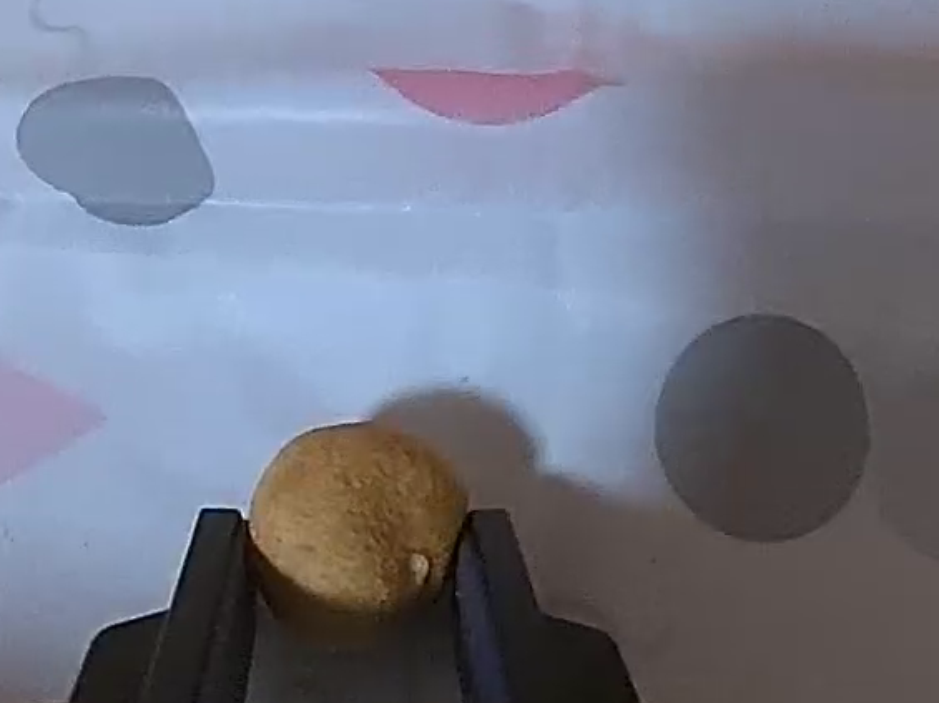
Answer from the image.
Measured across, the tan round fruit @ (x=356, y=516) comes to 0.024 meters.
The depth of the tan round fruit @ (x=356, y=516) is 0.111 meters.
